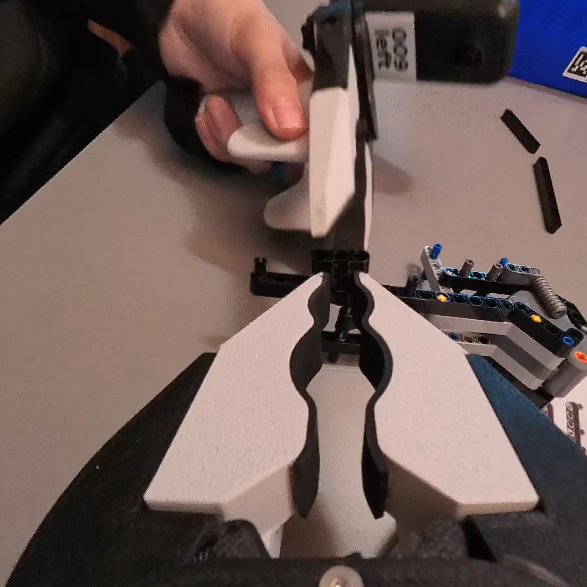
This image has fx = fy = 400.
Q1. Give me the range from the camera to pixel (38,331). Answer in millimeters.
A1. 194

Q2. How far do you reckon pixel (38,331) is from pixel (9,268) (millimeters)?
A2. 40

Q3. Which is nearer in depth, pixel (557,462) or pixel (9,268)?
A3. pixel (557,462)

Q4. Please report the distance between the lens and pixel (328,57). Answer in millimeters.
A4. 176

Q5. distance from pixel (328,57) to pixel (229,412) (millimeters)?
A5. 159

Q6. What depth does the camera see pixel (308,117) at (millimeters)?
A6. 185

Q7. i need the depth for pixel (229,412)
Answer in millimeters.
A7. 80

Q8. Depth reading at pixel (172,35) (millimeters)?
A8. 247

